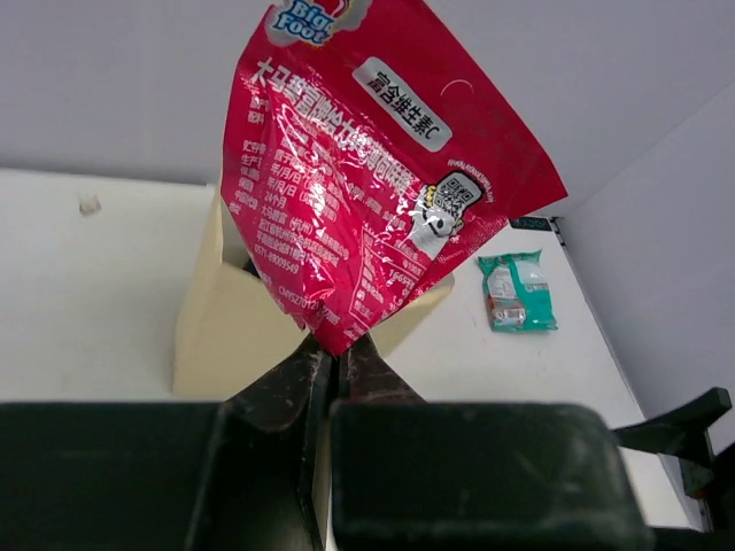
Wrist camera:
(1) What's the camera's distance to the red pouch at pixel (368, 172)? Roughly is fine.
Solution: 0.11 m.
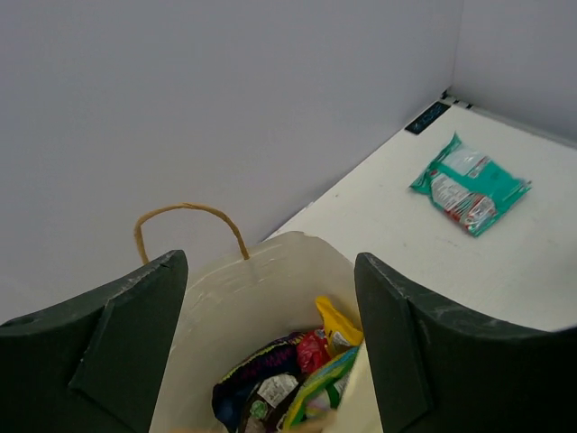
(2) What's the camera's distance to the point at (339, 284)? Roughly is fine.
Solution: 0.32 m.
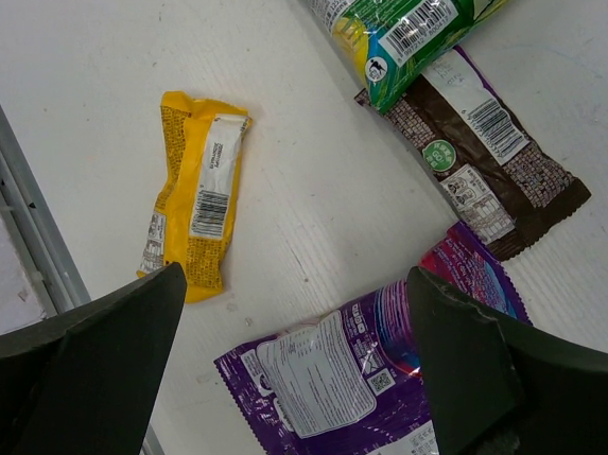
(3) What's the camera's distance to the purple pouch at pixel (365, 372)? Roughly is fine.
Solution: 0.21 m.
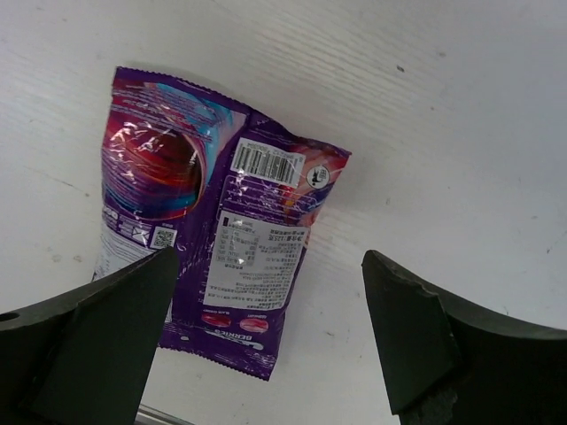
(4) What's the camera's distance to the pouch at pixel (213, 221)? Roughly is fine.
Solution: 0.18 m.
